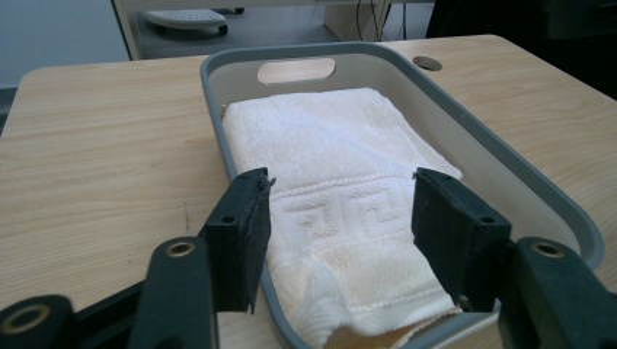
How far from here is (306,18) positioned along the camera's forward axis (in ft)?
6.83

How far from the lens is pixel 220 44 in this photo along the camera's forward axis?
168.8 centimetres

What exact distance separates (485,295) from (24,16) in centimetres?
145.9

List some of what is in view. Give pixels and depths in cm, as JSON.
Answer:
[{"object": "tray", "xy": [502, 153], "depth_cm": 22.8}]

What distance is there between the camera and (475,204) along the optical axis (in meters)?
0.08

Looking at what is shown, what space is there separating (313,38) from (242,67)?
5.679 feet

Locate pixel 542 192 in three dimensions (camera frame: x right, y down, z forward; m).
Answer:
(0.154, 0.012, 0.207)

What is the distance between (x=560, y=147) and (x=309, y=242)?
0.38 m

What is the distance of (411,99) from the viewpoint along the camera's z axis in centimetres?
30.5

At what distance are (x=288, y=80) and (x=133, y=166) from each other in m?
0.17

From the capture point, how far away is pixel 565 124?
43.0cm

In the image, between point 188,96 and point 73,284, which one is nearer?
point 73,284

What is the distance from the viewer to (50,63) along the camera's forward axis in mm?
1143

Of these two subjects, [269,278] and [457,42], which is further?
[457,42]

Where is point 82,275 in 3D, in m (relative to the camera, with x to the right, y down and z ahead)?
(-0.160, 0.071, 0.221)

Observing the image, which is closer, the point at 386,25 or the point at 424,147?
the point at 424,147

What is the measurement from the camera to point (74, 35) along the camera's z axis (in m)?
1.12

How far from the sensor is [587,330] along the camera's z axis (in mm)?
47
